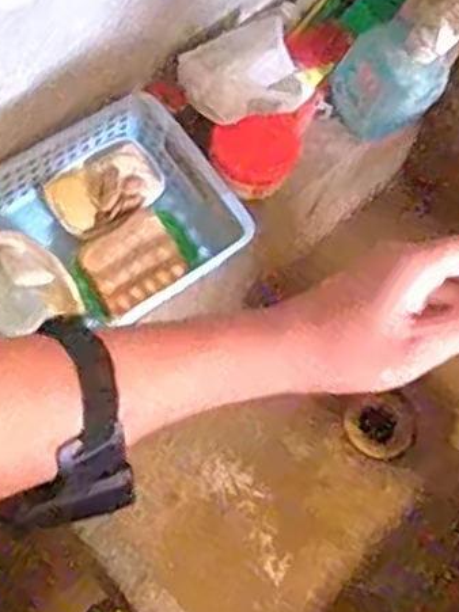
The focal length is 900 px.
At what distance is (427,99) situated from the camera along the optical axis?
825 millimetres

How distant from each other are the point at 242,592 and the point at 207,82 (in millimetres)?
474

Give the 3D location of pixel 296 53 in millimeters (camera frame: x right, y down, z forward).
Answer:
(71, -263, 927)

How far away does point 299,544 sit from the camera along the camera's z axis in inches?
36.27

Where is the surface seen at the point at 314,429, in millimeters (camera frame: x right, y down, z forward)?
(86, 125, 976)

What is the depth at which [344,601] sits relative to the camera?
2.906 feet

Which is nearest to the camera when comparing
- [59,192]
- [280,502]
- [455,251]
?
[455,251]

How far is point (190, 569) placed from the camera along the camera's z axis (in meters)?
0.894

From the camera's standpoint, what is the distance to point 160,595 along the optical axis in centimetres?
74.6

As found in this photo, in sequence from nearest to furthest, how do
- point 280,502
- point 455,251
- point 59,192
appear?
1. point 455,251
2. point 59,192
3. point 280,502

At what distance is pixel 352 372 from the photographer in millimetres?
490

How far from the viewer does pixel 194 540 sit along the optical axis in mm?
910

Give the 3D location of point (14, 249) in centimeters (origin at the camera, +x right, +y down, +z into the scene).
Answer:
(-18.9, -4.9, 78.1)

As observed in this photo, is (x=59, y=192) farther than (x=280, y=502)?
No

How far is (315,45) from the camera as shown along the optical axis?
92.1 centimetres

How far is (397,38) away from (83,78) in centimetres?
28.7

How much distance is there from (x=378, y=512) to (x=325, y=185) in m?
0.323

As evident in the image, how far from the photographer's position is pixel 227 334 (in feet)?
1.594

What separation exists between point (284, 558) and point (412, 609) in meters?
0.123

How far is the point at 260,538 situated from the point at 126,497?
447 mm

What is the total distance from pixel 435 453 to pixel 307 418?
128mm

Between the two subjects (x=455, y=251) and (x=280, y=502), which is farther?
(x=280, y=502)
